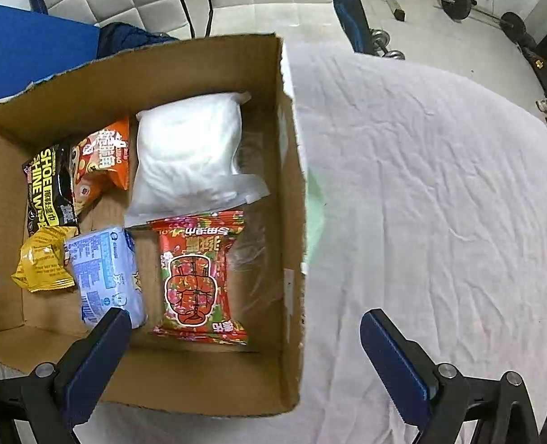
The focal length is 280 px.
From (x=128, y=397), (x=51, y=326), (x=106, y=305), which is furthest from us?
(x=51, y=326)

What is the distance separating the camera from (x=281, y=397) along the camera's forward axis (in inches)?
5.72

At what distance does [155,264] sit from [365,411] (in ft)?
0.854

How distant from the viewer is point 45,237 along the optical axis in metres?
0.209

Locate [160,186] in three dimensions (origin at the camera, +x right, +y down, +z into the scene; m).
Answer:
(-0.089, -0.029, 0.205)

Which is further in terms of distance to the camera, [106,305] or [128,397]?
[106,305]

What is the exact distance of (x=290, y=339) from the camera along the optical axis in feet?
0.566

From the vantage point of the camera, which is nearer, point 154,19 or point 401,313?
point 401,313

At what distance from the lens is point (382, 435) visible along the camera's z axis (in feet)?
0.713

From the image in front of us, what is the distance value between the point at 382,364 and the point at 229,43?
0.723ft

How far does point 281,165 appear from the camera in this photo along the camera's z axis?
226 mm

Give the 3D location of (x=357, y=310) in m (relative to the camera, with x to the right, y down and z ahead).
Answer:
(0.080, 0.082, 0.243)

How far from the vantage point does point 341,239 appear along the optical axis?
255 mm

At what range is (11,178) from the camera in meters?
0.224

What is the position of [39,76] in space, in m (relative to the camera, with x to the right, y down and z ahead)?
(-0.525, -0.352, 0.401)

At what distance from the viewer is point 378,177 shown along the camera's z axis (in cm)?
26.7

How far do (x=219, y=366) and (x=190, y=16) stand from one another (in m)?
0.944

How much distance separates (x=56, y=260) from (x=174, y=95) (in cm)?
19.7

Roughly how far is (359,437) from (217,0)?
105.8cm

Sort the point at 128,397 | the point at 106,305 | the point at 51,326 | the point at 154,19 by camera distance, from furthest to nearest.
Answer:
the point at 154,19 → the point at 51,326 → the point at 106,305 → the point at 128,397

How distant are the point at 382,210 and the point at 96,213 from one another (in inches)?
11.69

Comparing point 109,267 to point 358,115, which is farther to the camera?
point 358,115

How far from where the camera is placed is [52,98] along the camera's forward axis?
185 millimetres
